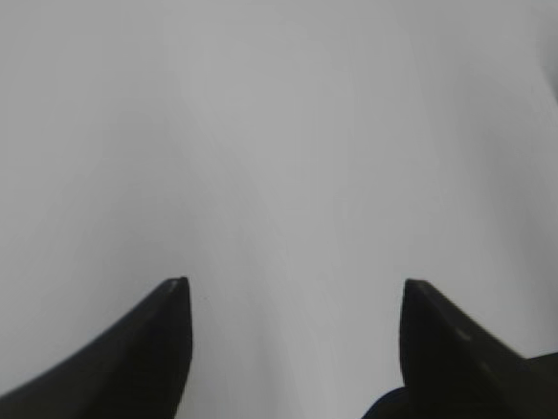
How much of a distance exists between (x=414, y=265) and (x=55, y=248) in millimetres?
273

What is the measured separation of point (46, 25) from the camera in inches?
16.70

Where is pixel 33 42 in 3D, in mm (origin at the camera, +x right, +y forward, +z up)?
(-216, 417, 148)

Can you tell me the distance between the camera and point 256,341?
342 millimetres

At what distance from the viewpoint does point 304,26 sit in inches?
17.61

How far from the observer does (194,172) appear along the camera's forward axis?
15.23 inches

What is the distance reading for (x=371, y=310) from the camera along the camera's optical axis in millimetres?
355

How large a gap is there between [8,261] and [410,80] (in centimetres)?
36.5

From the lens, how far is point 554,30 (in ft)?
1.51

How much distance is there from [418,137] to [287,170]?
4.80 inches

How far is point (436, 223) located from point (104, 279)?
10.32 inches

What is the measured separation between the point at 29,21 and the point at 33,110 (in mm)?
94

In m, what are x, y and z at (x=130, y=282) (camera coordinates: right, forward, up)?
(-0.109, 0.352, -0.054)

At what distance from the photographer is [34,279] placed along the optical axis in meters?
0.35

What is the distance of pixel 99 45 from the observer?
422mm

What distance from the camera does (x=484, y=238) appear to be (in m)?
0.38

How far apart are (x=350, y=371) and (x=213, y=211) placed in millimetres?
157

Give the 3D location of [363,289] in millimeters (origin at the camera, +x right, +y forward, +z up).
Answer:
(64, 361, -61)
